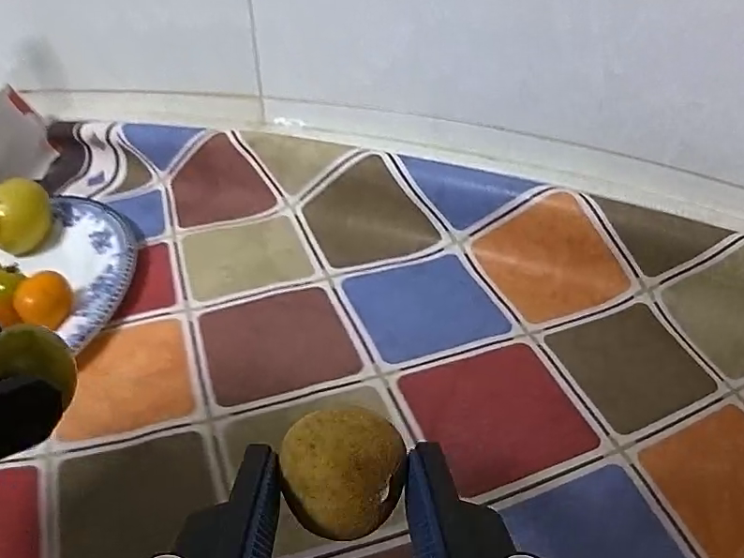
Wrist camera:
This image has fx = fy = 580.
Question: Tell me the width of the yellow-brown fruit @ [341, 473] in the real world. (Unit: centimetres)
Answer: Approximately 2.5 centimetres

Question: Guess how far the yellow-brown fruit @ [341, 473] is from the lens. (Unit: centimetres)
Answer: Approximately 10.7 centimetres

